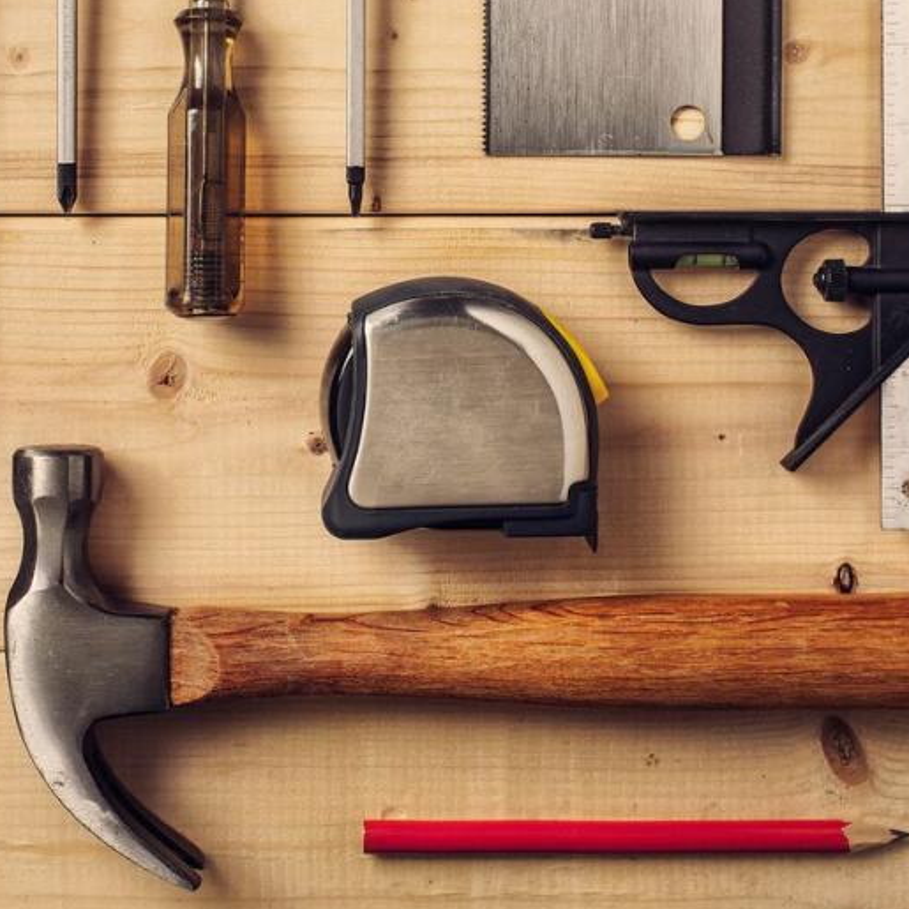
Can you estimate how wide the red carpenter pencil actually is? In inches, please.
Approx. 0.3 inches.

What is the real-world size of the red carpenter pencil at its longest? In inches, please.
Approx. 6.8 inches.

